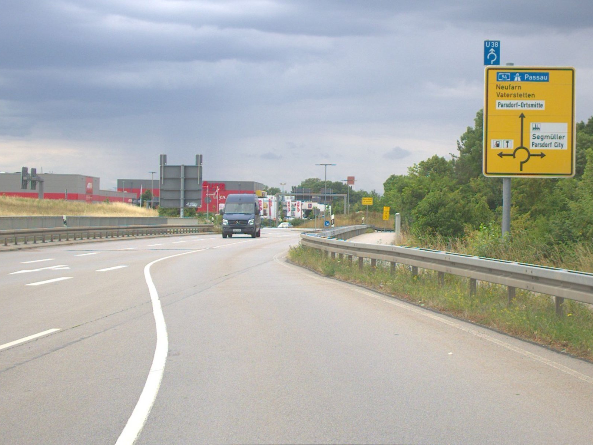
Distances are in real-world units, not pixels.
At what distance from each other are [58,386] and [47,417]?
160 cm

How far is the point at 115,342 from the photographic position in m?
14.4

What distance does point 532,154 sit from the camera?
3204 cm

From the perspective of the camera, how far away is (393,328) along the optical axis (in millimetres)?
15966

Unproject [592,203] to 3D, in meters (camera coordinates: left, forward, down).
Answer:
(-6.57, 28.11, -0.41)

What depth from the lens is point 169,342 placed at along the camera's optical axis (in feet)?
46.9

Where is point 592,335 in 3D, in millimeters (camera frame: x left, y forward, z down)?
(-3178, 13585, 1201)

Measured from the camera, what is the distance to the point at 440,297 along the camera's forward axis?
1979 centimetres

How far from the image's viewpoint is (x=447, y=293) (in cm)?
1988

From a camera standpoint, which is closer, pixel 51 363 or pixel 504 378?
pixel 504 378

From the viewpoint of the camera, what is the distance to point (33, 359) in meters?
12.8

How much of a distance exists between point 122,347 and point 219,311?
15.9 feet

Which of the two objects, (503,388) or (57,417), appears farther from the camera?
(503,388)

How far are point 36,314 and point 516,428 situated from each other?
10788 mm

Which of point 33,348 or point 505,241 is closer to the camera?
point 33,348

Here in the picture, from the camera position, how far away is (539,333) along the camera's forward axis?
14.5 metres

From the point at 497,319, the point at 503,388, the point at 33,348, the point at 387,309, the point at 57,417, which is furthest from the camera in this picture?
the point at 387,309

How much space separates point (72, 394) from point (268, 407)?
1761 mm

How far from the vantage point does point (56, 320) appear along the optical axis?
678 inches

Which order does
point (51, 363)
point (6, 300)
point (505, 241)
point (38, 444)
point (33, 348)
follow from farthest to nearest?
1. point (505, 241)
2. point (6, 300)
3. point (33, 348)
4. point (51, 363)
5. point (38, 444)

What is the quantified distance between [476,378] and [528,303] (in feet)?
24.0

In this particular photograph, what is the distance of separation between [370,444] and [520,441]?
99 centimetres

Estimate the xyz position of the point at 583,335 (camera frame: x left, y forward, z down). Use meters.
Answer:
(-3.12, 13.75, 1.21)
